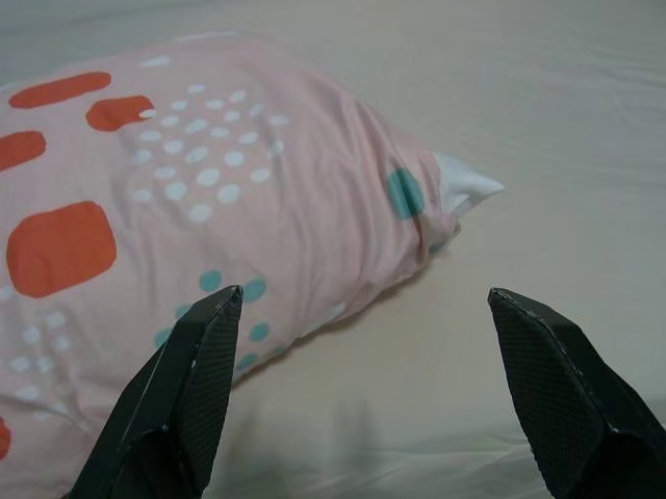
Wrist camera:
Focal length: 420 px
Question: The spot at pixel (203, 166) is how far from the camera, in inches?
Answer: 11.3 in

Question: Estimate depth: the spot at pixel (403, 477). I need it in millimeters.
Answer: 313 mm

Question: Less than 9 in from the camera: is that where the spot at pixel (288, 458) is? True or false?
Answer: false

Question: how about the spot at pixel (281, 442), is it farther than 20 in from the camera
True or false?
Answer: false

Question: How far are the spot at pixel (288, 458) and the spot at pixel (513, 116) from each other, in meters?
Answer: 0.509 m

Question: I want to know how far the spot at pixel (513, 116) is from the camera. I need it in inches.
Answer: 22.6 in

